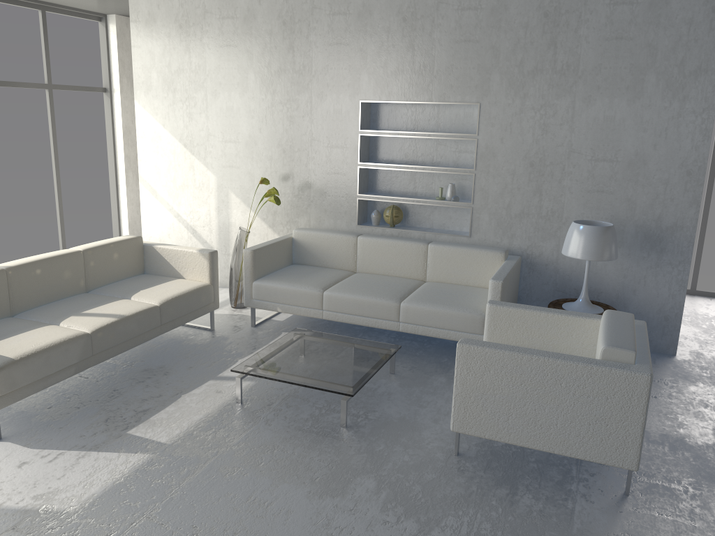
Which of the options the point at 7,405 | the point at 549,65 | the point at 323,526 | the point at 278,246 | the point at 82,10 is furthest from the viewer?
the point at 82,10

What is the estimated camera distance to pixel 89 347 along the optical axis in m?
3.40

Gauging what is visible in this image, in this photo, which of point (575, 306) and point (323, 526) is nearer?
point (323, 526)

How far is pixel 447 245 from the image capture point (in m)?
4.54

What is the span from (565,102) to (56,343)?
351 centimetres

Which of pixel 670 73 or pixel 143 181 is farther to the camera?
pixel 143 181

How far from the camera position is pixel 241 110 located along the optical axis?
5.21 metres

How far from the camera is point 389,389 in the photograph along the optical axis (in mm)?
3653

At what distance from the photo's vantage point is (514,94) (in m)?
4.35

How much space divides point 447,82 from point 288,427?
2.74 meters

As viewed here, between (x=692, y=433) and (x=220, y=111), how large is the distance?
420cm

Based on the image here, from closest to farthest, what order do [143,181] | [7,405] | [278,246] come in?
[7,405]
[278,246]
[143,181]

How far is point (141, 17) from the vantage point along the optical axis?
17.7 feet

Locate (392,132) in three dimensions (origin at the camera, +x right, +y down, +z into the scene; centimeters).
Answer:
(27, -104, 474)

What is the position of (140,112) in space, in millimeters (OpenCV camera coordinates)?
(-1963, -1407, 5607)

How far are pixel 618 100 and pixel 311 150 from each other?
2316 mm

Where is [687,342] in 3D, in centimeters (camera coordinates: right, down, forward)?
(244, 55, 458)

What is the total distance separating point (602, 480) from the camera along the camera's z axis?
2.79 m

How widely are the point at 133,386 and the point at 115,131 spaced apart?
4016 millimetres

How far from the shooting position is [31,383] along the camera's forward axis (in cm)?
309

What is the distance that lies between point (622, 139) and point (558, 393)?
89.0 inches

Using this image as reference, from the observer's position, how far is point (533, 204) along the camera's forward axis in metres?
4.46

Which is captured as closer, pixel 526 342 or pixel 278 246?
pixel 526 342
